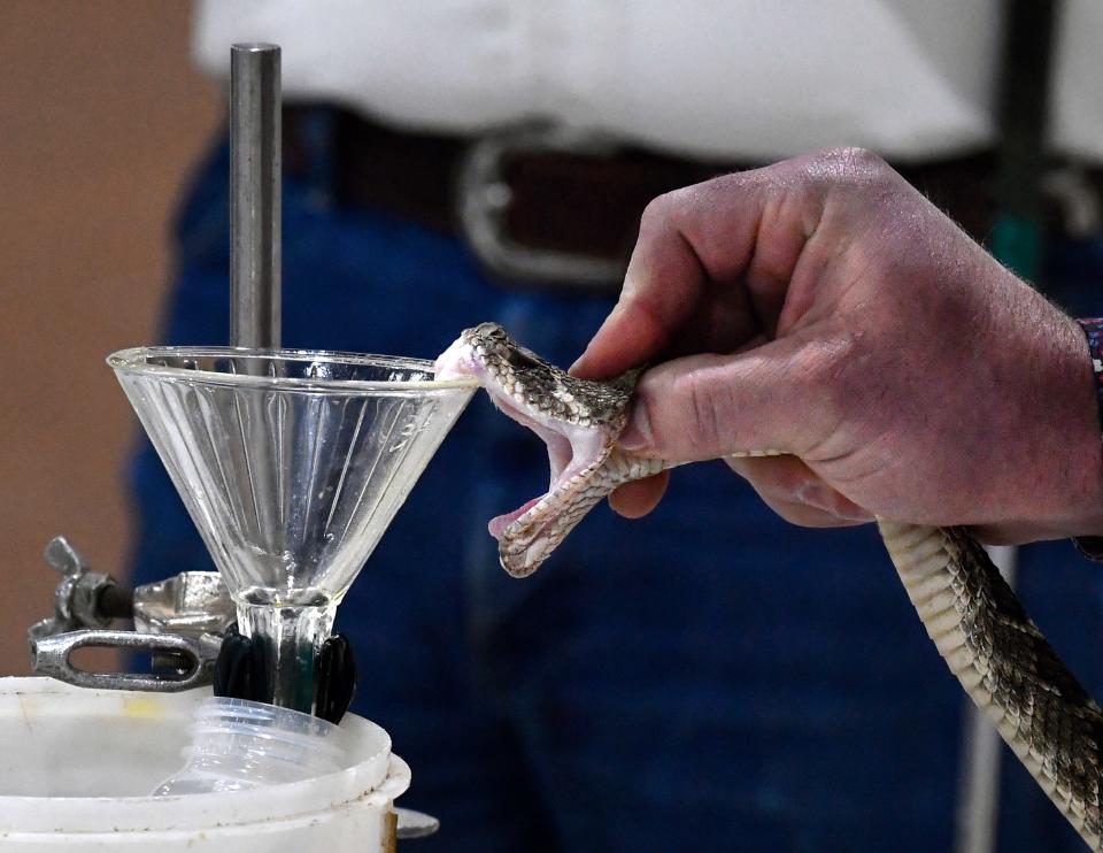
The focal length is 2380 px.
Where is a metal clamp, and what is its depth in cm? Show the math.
Pixel: (154, 614)
Endpoints: (32, 625), (223, 632)
Span in the image = √((223 − 32)² + (632 − 625)²) = 191 px
Physical span ≈ 4.4 cm
Distance from the camera = focal length × physical span / span in the image = 2380 × 4.4 / 191 = 54.8 cm
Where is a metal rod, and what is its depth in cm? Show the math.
Pixel: (255, 196)
Endpoints: (251, 44), (255, 345)
Span in the image = √((255 − 251)² + (345 − 44)²) = 301 px
Physical span ≈ 7.0 cm
Distance from the camera = focal length × physical span / span in the image = 2380 × 7.0 / 301 = 55.3 cm
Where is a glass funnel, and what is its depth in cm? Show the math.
Pixel: (291, 471)
Endpoints: (267, 351), (308, 709)
Span in the image = √((308 − 267)² + (709 − 351)²) = 360 px
Physical span ≈ 8.1 cm
Distance from the camera = focal length × physical span / span in the image = 2380 × 8.1 / 360 = 53.5 cm
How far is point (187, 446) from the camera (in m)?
0.53
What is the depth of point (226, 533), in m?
0.54
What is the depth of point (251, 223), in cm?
55.3
